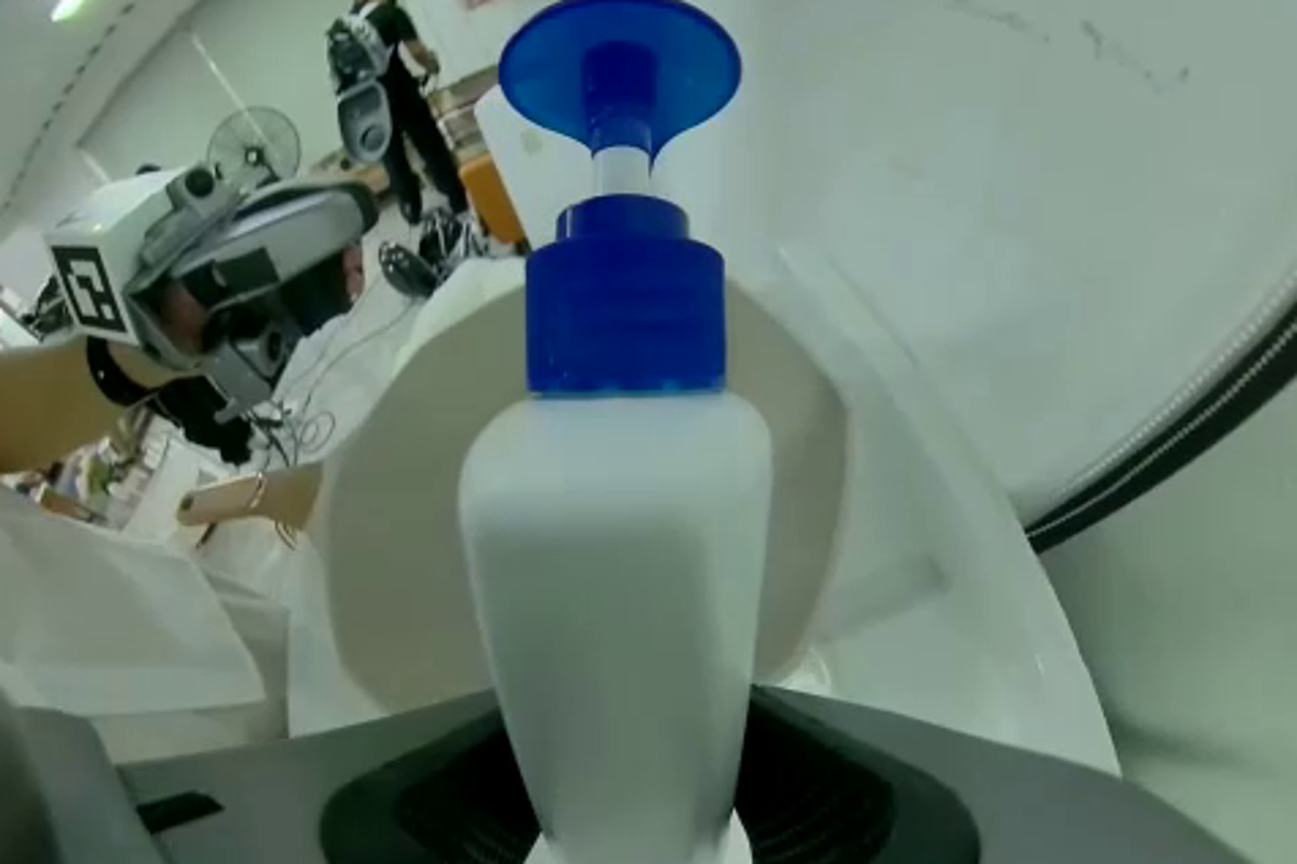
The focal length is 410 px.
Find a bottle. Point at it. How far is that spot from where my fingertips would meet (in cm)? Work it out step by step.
Where the fingertips would meet: at (626, 684), depth ≈ 10.7 cm
Bottle: at (611, 500), depth ≈ 4.7 cm
Forward = object depth - fingertip depth = 4.7 - 10.7 = -6.0 cm
Right of the fingertips ≈ 0.2 cm
Down from the fingertips ≈ -5.2 cm
Straight-line distance = √(forward² + right² + down²) = √((-6.0)² + 0.2² + (-5.2)²) = 7.9 cm
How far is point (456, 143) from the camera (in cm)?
247.2
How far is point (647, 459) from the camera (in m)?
0.05
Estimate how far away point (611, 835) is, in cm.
7.0
